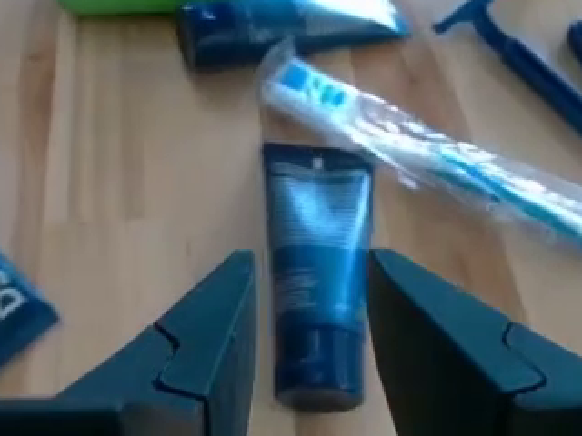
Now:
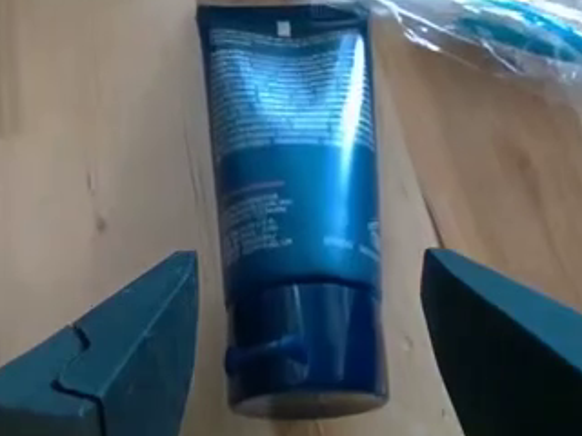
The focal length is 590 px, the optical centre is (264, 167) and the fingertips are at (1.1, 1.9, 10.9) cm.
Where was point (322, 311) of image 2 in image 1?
[331, 344]
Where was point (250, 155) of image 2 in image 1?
[293, 249]
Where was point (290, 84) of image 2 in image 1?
[320, 204]
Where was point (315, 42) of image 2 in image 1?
[337, 176]
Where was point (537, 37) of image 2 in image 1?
[477, 186]
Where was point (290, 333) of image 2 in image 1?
[312, 354]
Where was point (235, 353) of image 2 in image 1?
[280, 365]
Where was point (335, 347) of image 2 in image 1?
[336, 365]
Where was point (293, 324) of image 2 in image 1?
[314, 350]
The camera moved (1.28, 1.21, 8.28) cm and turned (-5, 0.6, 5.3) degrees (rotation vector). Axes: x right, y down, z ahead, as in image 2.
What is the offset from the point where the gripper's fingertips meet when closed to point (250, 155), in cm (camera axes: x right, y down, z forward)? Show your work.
Match in image 1: (293, 249)
Lens distortion: small
Without the rotation = (293, 249) rotated by (5, -0.6, -5.3) degrees = (292, 194)
Shift in x = 292 - 250 = 42 px
Pixels from centre = 292 - 264 = 28 px
Depth = (focal length * move right - pixels from centre * move ahead) / shift = (590 * 1.28 - 28 * 8.28) / 42 = (755.2 - 231.84) / 42 = 523.36 / 42 = 12.5 cm
Right of the camera = (x - centre x) * depth / focal length = (250 - 264) * 12.5 / 590 = -0.3 cm
Down from the camera = (y - centre y) * depth / focal length = (155 - 167) * 12.5 / 590 = -0.3 cm
From the fingertips = (right, down, depth) - fingertips = (-0.3, -0.3, 12.5) - (1.1, 1.9, 10.9) = (-1.4, -2.2, 1.6) cm
Between the fingers? no
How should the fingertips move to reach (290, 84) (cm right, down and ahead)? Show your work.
Match in image 1: (320, 204)
Lens distortion: small
Without the rotation = (320, 204) rotated by (5, -0.6, -5.3) degrees = (315, 147)
Shift in y = 147 - 84 = 63 px
Pixels from centre = 147 - 167 = -20 px
Depth = (focal length * move down - pixels from centre * move ahead) / shift = (590 * 1.21 - (-20) * 8.28) / 63 = (713.9 - (-165.6)) / 63 = 879.5 / 63 = 14.0 cm
Right of the camera = (x - centre x) * depth / focal length = (290 - 264) * 14.0 / 590 = 0.6 cm
Down from the camera = (y - centre y) * depth / focal length = (84 - 167) * 14.0 / 590 = -2.0 cm
From the fingertips = (right, down, depth) - fingertips = (0.6, -2.0, 14.0) - (1.1, 1.9, 10.9) = (-0.5, -3.9, 3.1) cm
Between the fingers? no
